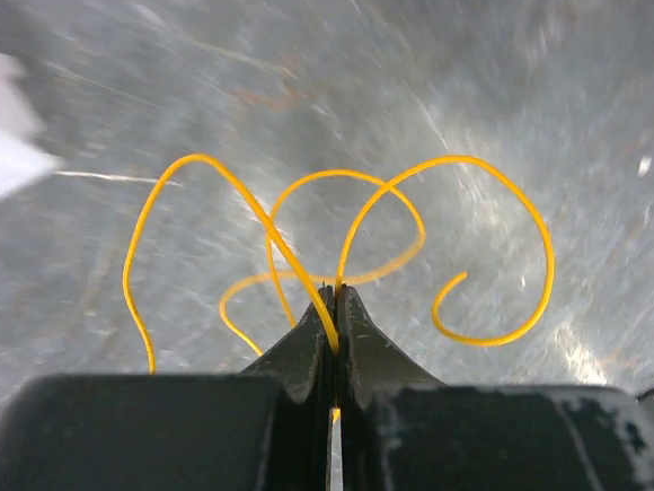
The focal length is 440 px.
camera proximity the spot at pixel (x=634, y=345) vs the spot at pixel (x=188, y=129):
the spot at pixel (x=188, y=129)
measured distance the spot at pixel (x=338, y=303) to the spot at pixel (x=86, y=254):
204 mm
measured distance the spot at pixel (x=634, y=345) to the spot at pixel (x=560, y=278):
77 mm
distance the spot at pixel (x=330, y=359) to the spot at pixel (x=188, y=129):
199 mm
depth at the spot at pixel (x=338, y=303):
129 mm
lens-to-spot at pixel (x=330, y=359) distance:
87 mm
